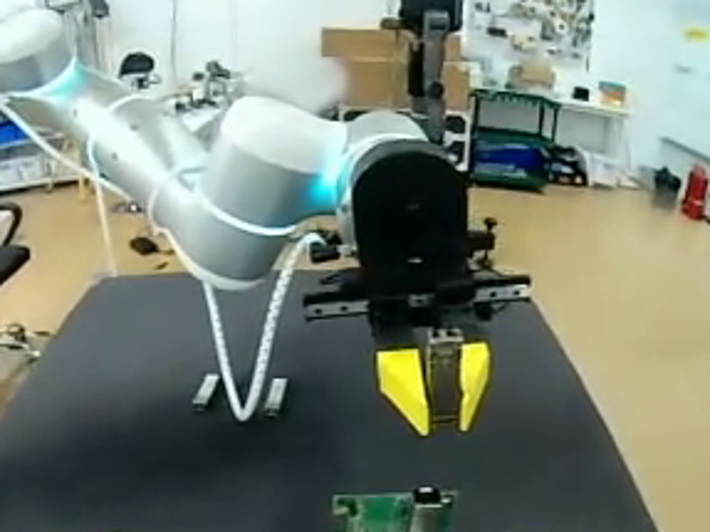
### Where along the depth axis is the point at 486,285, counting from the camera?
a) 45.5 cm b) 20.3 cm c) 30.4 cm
c

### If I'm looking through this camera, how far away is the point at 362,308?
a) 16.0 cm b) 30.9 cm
b

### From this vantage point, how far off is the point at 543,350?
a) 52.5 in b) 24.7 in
b

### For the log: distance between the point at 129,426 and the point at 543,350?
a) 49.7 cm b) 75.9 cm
a

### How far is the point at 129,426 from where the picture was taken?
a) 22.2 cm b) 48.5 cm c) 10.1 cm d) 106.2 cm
b

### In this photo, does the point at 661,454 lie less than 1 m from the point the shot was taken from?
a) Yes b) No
b

